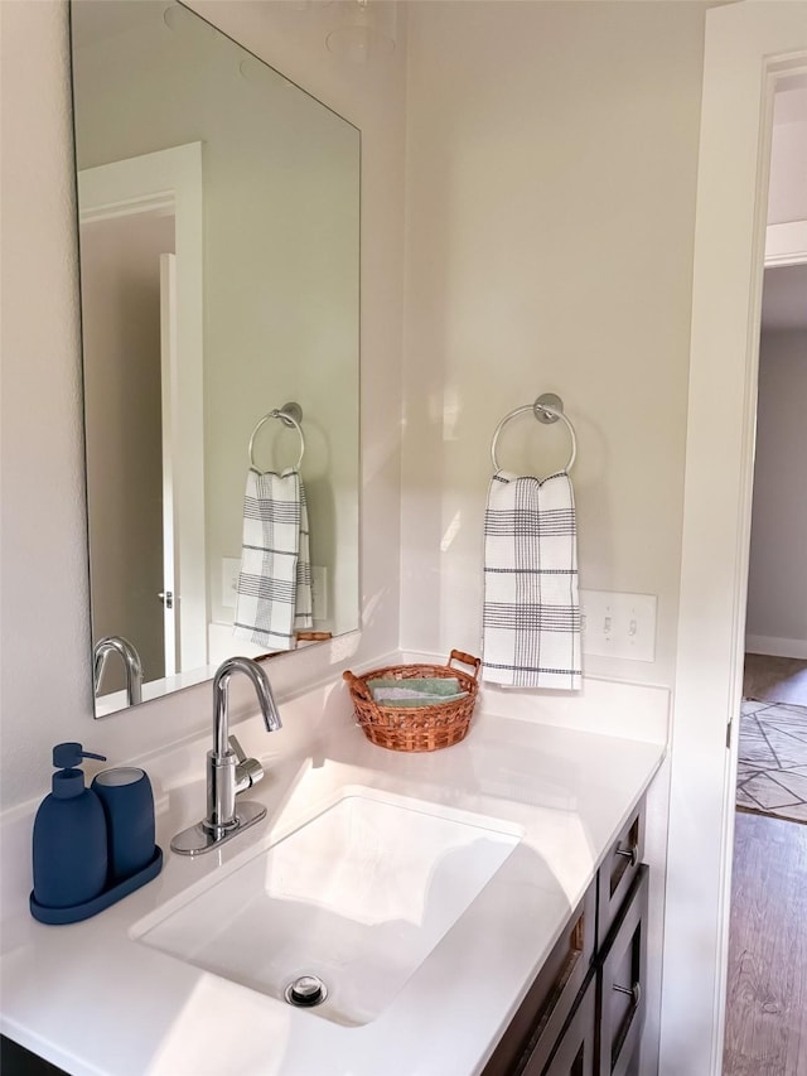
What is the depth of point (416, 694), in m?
1.536
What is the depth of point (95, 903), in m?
0.888
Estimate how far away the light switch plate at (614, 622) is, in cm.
148.2
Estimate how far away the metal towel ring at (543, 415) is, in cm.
150.5
